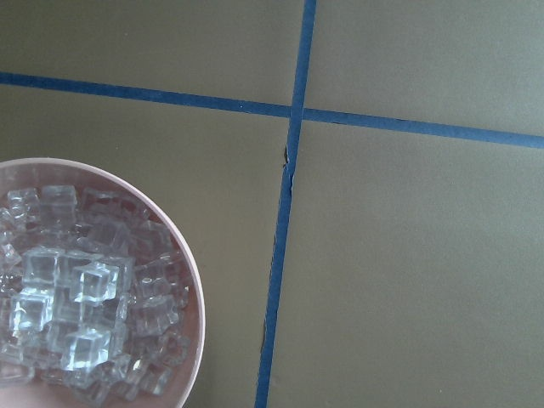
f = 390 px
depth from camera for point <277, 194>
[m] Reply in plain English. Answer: Somewhere near 0.333m.
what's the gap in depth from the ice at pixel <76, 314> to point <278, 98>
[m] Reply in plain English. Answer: by 0.050m
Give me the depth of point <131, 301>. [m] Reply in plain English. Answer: Point <131, 301> sits about 0.285m away.
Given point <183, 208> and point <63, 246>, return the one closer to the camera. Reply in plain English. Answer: point <63, 246>
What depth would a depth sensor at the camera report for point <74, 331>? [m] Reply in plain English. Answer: The depth is 0.283m.
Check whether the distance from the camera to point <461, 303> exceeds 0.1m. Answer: Yes
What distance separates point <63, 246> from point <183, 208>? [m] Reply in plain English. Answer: Estimated: 0.094m.
